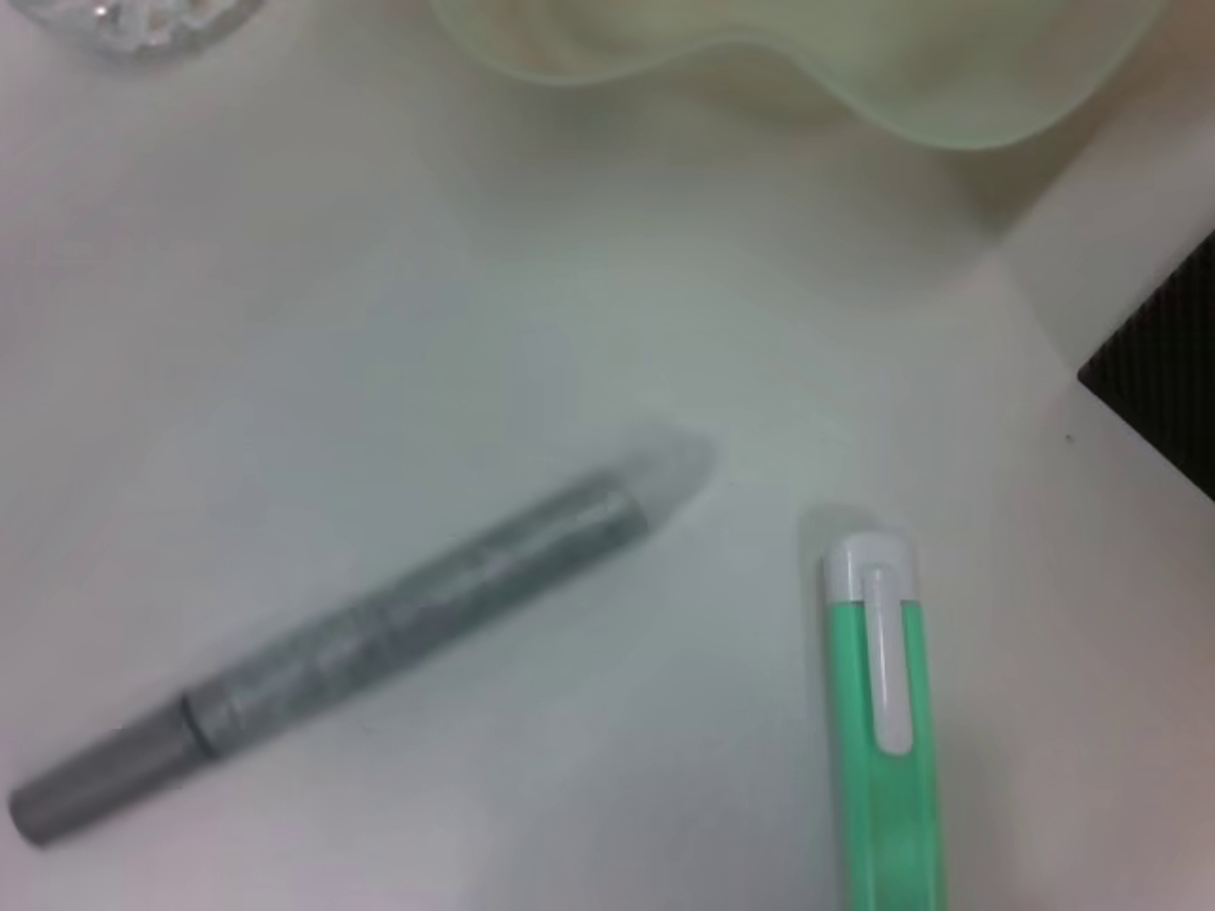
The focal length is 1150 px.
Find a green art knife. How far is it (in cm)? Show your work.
Location: (883, 762)
Edge pixels: (831, 725), (931, 717)
Span in the image = sqrt((931 - 831)^2 + (725 - 717)^2) = 100 px
Physical span ≈ 1.7 cm
Distance from the camera = focal length * physical span / span in the image = 1150 * 1.7 / 100 = 19.6 cm
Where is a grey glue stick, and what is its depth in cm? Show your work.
Location: (380, 646)
Edge pixels: (14, 823), (711, 459)
Span in the image = sqrt((711 - 14)^2 + (823 - 459)^2) = 786 px
Physical span ≈ 13.6 cm
Distance from the camera = focal length * physical span / span in the image = 1150 * 13.6 / 786 = 19.9 cm
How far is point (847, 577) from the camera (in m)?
0.201
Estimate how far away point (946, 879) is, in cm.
19.0
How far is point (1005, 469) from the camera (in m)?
0.210
